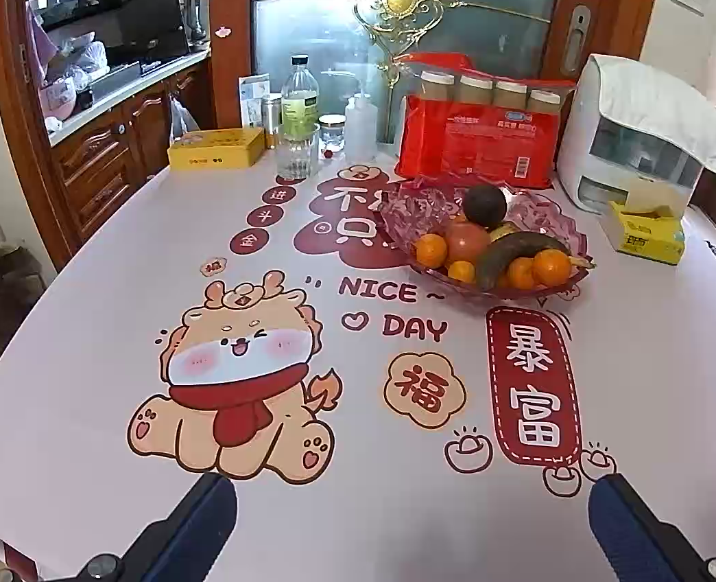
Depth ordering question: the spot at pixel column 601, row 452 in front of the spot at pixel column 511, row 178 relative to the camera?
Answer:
Yep
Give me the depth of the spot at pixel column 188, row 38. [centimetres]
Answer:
190.2 centimetres or so.
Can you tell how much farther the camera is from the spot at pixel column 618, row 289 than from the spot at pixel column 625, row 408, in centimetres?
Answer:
Close to 15.3 centimetres.
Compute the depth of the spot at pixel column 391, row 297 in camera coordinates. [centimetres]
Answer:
49.9 centimetres from the camera.
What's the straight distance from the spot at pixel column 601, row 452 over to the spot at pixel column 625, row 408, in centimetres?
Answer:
About 7.3 centimetres apart.
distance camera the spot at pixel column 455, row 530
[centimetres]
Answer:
Close to 29.3 centimetres.
